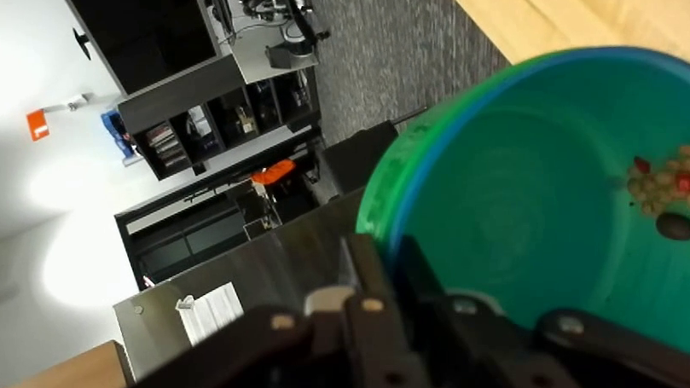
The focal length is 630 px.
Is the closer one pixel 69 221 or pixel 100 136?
pixel 100 136

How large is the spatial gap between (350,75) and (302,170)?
1339 millimetres

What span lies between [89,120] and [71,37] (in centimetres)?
80.5

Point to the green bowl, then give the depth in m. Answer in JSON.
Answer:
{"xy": [518, 209], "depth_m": 0.214}

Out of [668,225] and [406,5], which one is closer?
[668,225]

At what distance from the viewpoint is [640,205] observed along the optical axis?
21.0cm

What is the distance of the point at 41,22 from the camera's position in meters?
3.706

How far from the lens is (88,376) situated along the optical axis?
2194 millimetres

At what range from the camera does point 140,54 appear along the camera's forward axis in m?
3.938

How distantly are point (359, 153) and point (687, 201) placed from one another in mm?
2645

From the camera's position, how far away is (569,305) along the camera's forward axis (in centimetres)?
21.9

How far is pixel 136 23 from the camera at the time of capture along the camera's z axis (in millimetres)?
3732

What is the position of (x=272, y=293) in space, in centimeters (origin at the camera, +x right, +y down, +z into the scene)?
(-25.8, 35.3, 218.5)

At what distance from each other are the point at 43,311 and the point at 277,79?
2739 mm

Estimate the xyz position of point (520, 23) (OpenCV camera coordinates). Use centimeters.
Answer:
(11.6, -11.5, 44.1)

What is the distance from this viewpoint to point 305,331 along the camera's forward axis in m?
0.116

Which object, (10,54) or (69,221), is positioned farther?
(69,221)

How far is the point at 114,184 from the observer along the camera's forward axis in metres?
5.208
